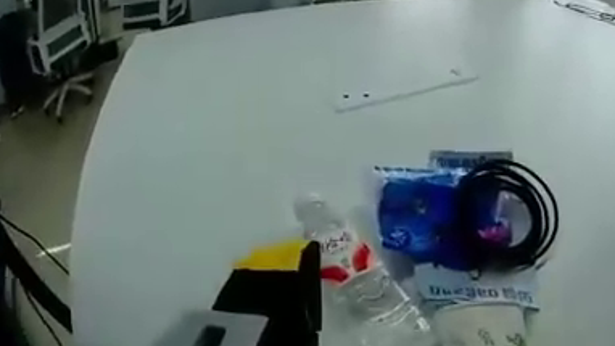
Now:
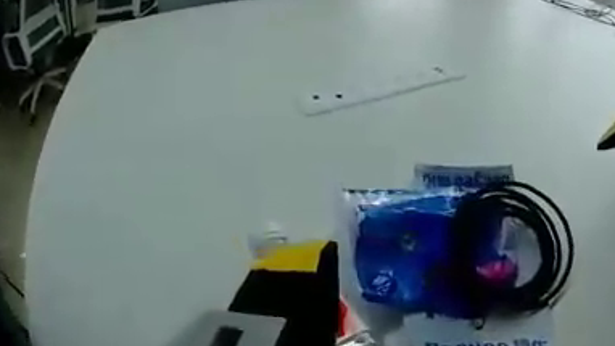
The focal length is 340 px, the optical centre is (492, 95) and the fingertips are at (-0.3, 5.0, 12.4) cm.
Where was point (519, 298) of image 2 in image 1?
[511, 257]
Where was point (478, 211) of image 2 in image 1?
[478, 185]
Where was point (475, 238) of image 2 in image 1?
[476, 207]
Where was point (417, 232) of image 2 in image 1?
[429, 199]
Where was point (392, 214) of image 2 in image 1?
[409, 183]
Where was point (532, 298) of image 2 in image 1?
[522, 257]
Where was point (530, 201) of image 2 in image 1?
[522, 179]
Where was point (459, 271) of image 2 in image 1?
[461, 231]
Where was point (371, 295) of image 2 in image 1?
[390, 244]
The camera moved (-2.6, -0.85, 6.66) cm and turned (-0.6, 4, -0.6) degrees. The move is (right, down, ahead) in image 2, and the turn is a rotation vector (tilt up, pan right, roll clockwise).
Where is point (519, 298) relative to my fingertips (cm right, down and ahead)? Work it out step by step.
Same point in image 1: (511, 257)
Lens distortion: too large to triangulate
Estimated depth ~ 22.4 cm
Right of the camera ~ 2.0 cm
Down from the camera ~ 15.5 cm
From the fingertips = (right, down, depth) - fingertips = (2.0, 15.5, 22.4) - (-0.3, 5.0, 12.4) = (2.3, 10.5, 10.0) cm
Between the fingers? no
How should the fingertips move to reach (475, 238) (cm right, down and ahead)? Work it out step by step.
Same point in image 1: (476, 207)
Lens distortion: too large to triangulate
Estimated depth ~ 24.5 cm
Right of the camera ~ -1.3 cm
Down from the camera ~ 11.0 cm
From the fingertips = (right, down, depth) - fingertips = (-1.3, 11.0, 24.5) - (-0.3, 5.0, 12.4) = (-1.0, 6.0, 12.1) cm
Between the fingers? no
